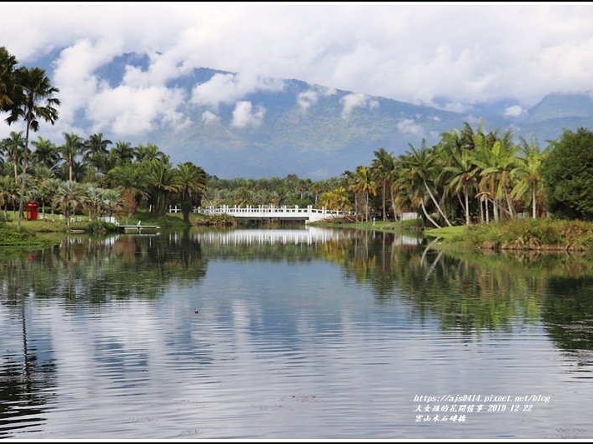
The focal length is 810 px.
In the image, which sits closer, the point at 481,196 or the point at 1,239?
the point at 1,239

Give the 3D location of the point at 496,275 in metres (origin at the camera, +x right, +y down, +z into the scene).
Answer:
(8.98, 2.40, 36.42)

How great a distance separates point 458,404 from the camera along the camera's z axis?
44.3 ft

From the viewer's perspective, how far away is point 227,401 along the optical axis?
13.8 meters

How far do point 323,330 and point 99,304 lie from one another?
850 cm

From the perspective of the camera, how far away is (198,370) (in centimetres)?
1607

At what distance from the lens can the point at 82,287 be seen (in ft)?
101

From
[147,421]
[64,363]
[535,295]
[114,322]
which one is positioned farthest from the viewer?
[535,295]

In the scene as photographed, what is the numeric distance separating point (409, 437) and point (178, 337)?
9257 millimetres

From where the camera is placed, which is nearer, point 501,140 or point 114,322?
point 114,322

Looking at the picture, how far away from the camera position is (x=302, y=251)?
58.9 meters

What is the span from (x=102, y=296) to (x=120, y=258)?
65.4 feet

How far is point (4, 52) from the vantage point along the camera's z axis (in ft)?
172

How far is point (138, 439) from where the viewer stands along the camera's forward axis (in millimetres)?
11700

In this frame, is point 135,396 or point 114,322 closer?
point 135,396

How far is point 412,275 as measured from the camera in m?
37.2

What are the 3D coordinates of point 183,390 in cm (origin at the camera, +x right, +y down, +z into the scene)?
(-203, 302, 1450)

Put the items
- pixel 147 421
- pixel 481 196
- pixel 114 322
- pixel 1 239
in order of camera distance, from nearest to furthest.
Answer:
pixel 147 421 → pixel 114 322 → pixel 1 239 → pixel 481 196

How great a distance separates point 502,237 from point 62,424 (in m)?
46.0

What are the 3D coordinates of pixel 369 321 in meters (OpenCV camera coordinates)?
(2.01, 2.77, 22.43)

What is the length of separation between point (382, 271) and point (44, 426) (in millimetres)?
28841

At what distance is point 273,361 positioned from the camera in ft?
56.1

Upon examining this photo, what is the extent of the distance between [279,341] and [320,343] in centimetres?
99
